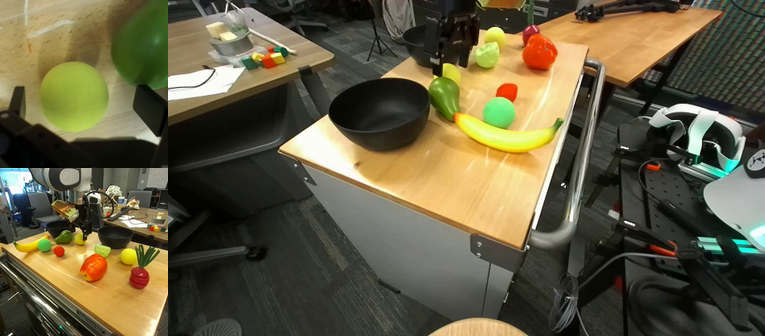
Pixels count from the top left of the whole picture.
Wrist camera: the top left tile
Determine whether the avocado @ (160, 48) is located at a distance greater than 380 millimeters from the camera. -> No
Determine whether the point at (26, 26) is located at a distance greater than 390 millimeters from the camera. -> No
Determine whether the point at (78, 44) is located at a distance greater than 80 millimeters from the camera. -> Yes
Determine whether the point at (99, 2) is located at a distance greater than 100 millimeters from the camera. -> Yes
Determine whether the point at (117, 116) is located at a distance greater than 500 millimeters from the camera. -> No
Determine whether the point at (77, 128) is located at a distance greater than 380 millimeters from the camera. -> No
